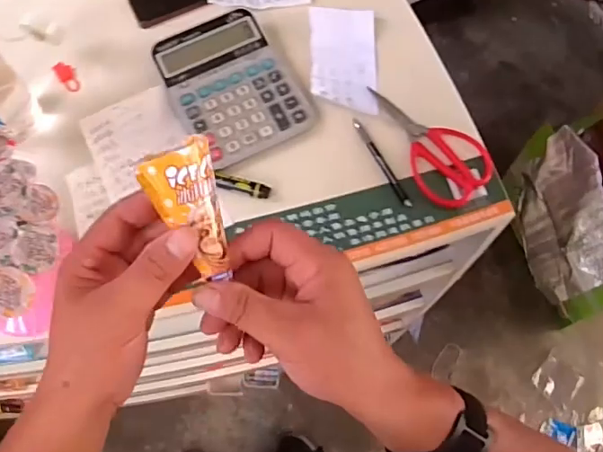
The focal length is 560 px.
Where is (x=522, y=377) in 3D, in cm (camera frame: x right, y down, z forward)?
(67.1, 46.5, 152.9)

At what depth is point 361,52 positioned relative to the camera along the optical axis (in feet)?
2.323

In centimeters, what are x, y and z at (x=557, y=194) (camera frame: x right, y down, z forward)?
(67.8, -5.7, 135.0)

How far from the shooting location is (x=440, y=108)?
684mm

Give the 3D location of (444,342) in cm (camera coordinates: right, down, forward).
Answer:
(42.3, 34.4, 156.1)

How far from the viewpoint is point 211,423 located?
144.0 cm

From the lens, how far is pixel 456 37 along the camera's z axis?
206.2 cm

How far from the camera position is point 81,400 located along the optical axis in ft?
0.953

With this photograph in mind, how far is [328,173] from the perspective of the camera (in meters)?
0.645

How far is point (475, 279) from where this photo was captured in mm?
1589

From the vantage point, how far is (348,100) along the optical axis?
0.684m

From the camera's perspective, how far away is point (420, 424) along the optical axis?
1.061 feet
